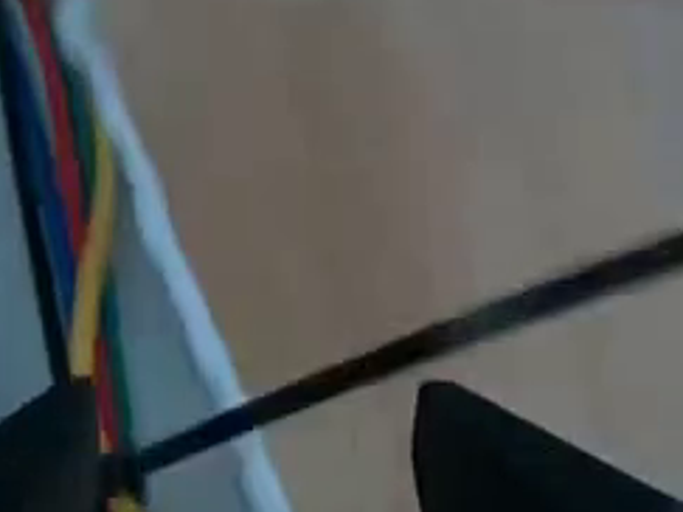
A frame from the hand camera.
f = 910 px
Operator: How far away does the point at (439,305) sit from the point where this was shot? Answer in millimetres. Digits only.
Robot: 238
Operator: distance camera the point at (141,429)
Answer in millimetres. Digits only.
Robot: 210
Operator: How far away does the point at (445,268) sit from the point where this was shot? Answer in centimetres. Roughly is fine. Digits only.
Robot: 24
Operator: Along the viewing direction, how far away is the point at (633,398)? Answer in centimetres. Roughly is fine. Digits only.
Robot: 23
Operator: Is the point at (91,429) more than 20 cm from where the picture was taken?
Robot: nope
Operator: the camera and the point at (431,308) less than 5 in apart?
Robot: nope
